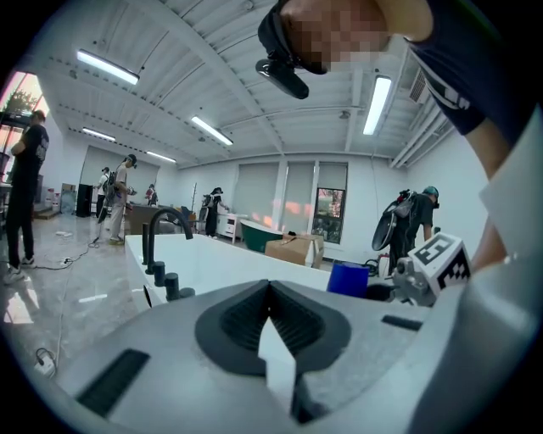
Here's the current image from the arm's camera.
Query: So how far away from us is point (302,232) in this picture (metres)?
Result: roughly 3.35 metres
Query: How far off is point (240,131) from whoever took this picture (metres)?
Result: roughly 2.86 metres
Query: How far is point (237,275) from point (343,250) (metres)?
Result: roughly 2.77 metres
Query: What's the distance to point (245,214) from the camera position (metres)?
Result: roughly 4.00 metres
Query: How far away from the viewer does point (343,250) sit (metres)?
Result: roughly 2.82 metres
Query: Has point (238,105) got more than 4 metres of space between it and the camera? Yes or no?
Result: no
